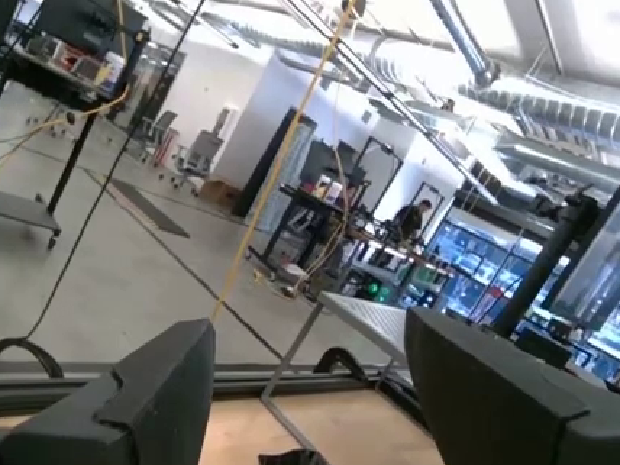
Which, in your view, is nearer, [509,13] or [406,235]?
[509,13]

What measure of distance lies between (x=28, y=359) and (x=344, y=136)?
4.084 m

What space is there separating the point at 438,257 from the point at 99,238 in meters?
3.249

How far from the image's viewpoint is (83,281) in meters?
2.477

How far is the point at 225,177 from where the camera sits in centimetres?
539.0

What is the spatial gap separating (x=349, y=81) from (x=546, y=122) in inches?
78.40

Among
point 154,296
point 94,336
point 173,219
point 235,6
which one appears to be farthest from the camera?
point 235,6

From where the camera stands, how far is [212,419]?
46.1cm

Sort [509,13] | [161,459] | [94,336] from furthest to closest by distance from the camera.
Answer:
1. [509,13]
2. [94,336]
3. [161,459]

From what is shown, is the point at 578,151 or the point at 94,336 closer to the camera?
the point at 94,336

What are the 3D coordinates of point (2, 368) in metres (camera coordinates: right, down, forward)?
(-1.080, 0.478, 1.525)

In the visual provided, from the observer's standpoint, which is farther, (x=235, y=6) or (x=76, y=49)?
(x=235, y=6)

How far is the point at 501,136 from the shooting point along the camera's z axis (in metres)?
5.054

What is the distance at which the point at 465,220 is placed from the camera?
499.7cm

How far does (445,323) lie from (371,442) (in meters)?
0.574

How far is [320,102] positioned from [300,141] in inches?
25.52

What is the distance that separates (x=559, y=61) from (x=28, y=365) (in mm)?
4450

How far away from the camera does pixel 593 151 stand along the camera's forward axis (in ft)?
15.301

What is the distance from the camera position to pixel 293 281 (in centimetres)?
456.7

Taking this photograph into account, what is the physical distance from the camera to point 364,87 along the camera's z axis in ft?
17.077

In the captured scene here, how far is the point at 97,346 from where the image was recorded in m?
1.981

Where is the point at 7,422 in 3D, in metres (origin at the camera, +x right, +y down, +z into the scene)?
(-0.218, 0.137, 0.314)

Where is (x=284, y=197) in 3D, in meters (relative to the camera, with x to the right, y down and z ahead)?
(-0.276, -0.360, 4.881)
